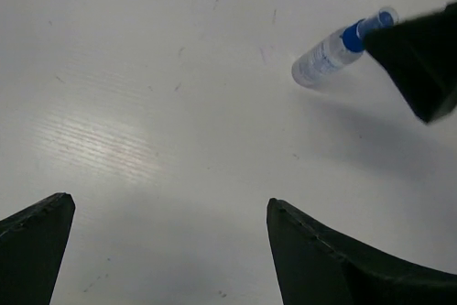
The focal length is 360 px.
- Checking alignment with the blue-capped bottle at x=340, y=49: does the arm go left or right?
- My answer: right.
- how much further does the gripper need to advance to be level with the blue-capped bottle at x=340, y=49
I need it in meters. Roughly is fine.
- About 0.18 meters.
